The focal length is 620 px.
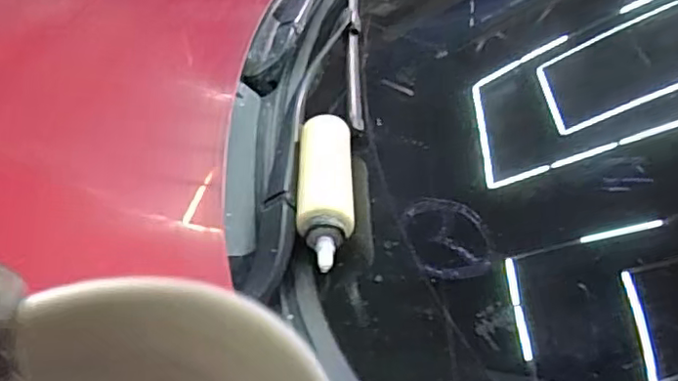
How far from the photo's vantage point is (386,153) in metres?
1.458

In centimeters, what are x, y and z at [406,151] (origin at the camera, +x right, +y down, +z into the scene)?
(15.9, -9.0, 145.7)

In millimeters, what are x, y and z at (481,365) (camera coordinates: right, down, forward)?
(108, 134, 474)

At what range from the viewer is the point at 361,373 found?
1.648ft

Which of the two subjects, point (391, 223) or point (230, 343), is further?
point (391, 223)

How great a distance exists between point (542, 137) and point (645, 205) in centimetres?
51.0

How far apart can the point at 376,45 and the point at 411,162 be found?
0.926 ft

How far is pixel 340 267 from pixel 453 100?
985mm

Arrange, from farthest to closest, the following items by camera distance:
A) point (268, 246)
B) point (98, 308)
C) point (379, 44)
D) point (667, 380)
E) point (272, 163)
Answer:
point (379, 44) > point (272, 163) > point (268, 246) > point (667, 380) > point (98, 308)

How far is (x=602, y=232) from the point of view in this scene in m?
1.028

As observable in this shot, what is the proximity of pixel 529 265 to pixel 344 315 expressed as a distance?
607 mm

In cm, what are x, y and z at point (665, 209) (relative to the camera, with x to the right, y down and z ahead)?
(53.2, 3.1, 102.1)

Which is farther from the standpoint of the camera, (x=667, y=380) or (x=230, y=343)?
(x=667, y=380)

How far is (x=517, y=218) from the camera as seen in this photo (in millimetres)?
1106

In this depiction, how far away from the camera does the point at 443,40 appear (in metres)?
1.457

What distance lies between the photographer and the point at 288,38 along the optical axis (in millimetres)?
942

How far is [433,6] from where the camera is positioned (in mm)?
1468

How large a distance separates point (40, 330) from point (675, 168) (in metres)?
1.057

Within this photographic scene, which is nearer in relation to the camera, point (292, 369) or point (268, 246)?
point (292, 369)

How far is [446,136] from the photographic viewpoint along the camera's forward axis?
1.491 metres

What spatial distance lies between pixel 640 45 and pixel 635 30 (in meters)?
0.039

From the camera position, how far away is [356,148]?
28.16 inches

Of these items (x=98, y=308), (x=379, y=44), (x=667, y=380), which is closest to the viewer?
(x=98, y=308)
